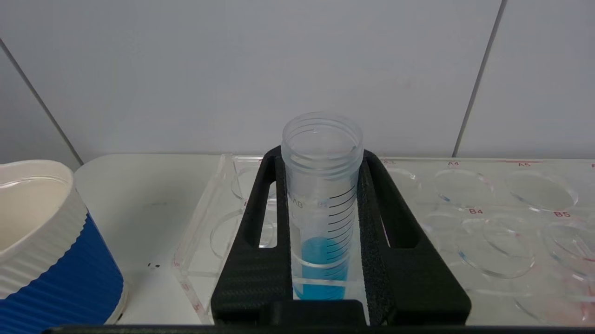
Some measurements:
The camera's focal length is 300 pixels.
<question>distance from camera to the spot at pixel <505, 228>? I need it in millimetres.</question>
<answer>238 mm</answer>
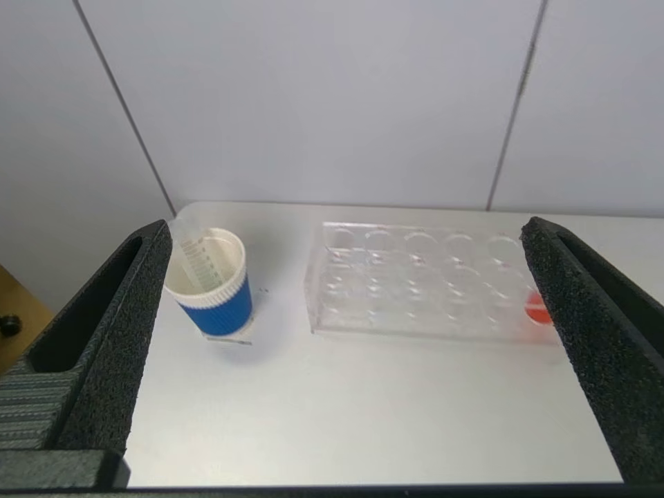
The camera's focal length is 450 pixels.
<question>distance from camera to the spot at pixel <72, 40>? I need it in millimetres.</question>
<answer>433 mm</answer>
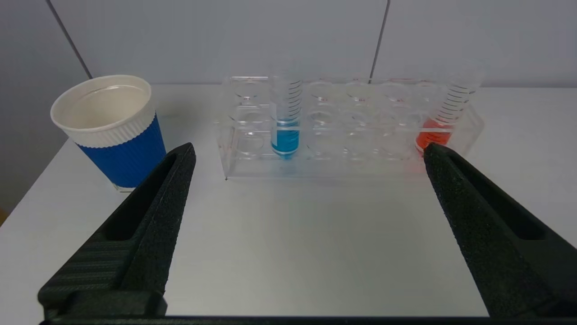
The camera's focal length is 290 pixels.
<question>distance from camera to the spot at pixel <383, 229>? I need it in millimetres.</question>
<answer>281 mm</answer>
